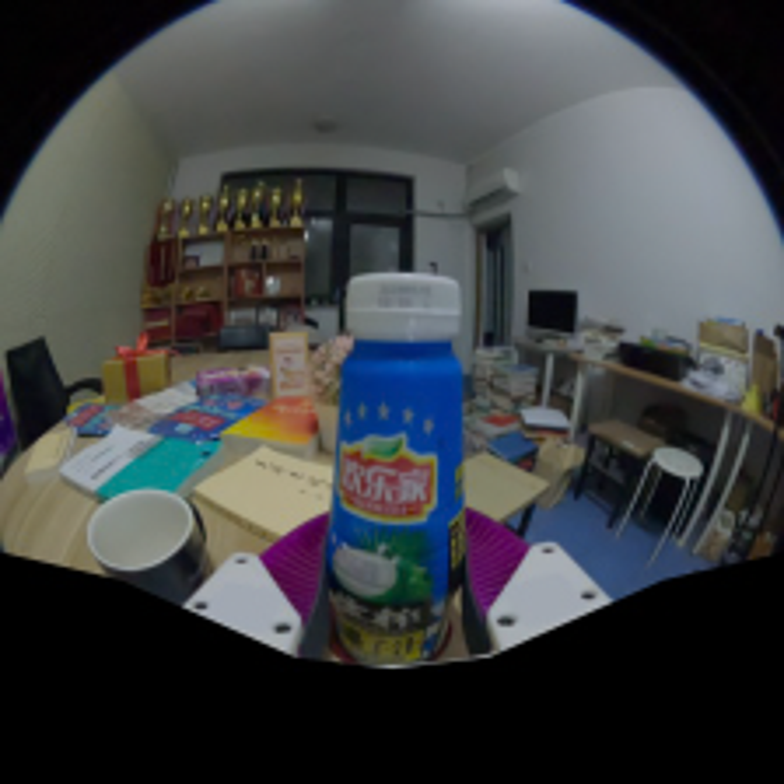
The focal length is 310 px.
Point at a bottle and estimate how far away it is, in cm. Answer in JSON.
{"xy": [397, 544], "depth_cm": 9.1}
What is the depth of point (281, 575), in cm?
8.6
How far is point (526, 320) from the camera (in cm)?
261.7
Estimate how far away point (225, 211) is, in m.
2.42
